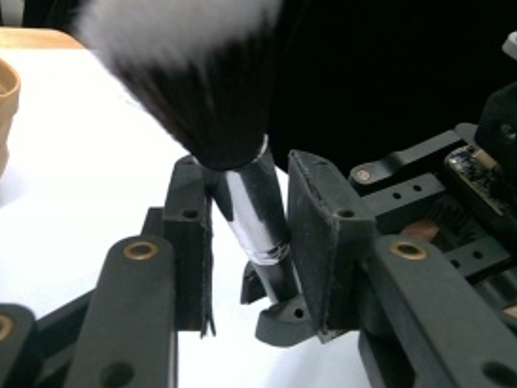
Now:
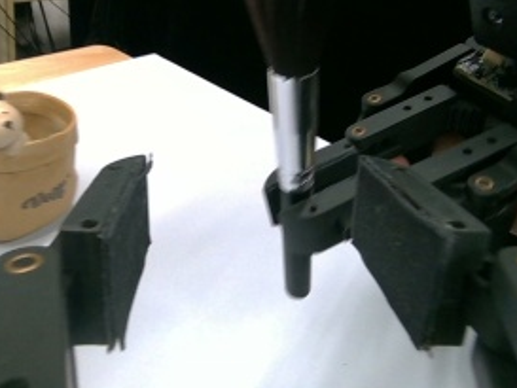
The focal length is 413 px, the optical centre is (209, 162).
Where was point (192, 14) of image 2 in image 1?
hidden
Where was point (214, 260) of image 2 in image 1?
hidden
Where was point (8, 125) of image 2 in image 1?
out of view
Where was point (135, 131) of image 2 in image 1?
[82, 121]
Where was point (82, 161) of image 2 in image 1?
[15, 141]
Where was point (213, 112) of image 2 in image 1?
hidden
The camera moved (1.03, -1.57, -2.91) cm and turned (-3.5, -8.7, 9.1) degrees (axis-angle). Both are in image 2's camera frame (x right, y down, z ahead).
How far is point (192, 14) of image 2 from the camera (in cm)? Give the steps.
Same point in image 1: hidden, so can't triangulate
Depth by eye ≈ 115.0 cm
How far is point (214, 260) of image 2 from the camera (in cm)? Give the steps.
Same point in image 1: hidden, so can't triangulate
Depth by eye ≈ 30.9 cm
